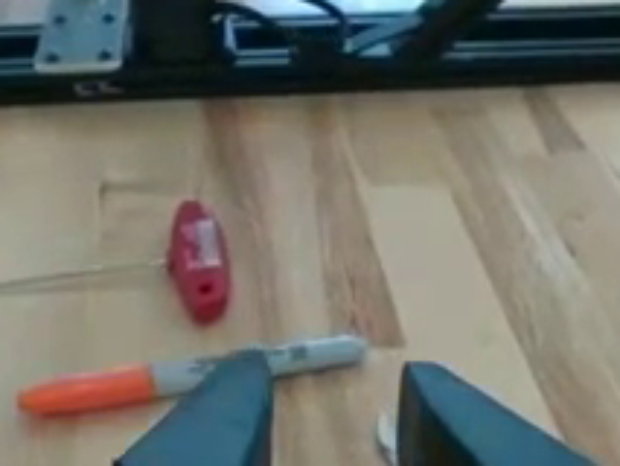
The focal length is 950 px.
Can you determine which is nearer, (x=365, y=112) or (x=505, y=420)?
(x=505, y=420)

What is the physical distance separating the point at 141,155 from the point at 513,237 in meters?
0.206

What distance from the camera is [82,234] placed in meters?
0.461

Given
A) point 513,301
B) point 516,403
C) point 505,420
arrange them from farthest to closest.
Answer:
point 513,301 → point 516,403 → point 505,420

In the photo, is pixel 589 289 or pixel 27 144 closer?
pixel 589 289

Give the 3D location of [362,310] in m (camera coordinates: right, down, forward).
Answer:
(0.022, 0.034, 0.421)

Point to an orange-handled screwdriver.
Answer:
(155, 385)

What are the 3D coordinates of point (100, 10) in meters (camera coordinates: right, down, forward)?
(-0.140, -0.148, 0.620)

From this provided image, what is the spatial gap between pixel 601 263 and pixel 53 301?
256 mm

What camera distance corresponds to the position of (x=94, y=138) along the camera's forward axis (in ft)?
1.761

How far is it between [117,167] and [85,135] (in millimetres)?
43

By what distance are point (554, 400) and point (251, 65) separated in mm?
290

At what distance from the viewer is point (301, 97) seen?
0.585 m

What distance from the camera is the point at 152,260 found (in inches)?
17.50

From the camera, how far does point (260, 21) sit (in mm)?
595

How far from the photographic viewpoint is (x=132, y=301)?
0.420 m

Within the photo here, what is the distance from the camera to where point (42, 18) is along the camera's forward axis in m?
0.655

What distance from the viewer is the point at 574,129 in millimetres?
562
